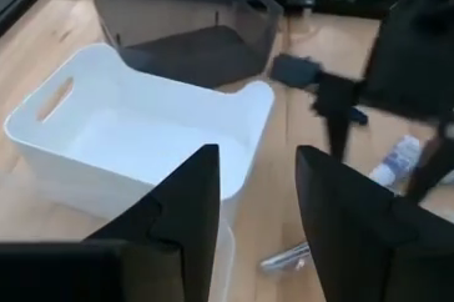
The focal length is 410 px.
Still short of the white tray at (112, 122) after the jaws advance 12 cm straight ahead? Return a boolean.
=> true
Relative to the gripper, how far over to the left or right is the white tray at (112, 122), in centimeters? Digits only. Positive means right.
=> -12.5
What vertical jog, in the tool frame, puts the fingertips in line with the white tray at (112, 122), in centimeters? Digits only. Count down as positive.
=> 11.3
